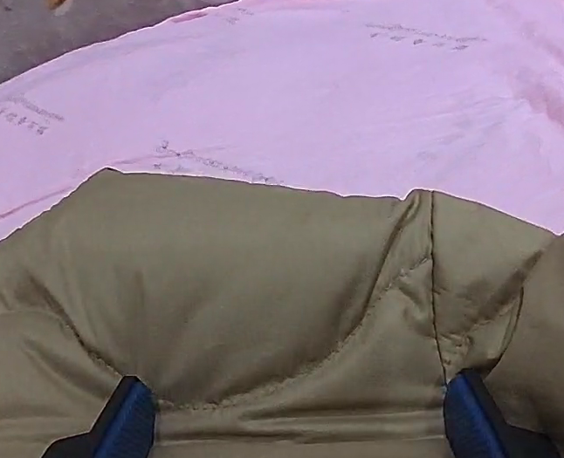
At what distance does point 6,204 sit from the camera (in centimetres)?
37.7

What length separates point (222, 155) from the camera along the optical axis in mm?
348

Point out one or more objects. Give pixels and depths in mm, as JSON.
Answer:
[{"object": "tan quilted puffer jacket", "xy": [302, 331], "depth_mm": 125}, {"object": "pink sheet", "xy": [389, 60], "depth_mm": 395}]

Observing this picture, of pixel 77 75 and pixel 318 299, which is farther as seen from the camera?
pixel 77 75

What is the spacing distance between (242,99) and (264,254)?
11.00 inches

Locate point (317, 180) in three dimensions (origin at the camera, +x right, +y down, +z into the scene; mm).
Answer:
(20, -28, 304)

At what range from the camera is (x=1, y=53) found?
542mm

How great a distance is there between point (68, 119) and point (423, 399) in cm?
40.5

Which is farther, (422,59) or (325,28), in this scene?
(325,28)

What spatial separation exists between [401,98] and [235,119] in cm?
11.5

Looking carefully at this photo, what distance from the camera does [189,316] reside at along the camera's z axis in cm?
12.9

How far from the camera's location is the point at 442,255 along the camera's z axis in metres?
0.130

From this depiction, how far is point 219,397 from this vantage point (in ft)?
0.403

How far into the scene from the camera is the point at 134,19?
0.557 meters

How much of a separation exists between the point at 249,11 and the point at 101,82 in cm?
16.7

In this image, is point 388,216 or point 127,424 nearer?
point 127,424

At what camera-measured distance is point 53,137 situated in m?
0.420

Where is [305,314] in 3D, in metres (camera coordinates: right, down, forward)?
(0.005, 0.020, 0.126)
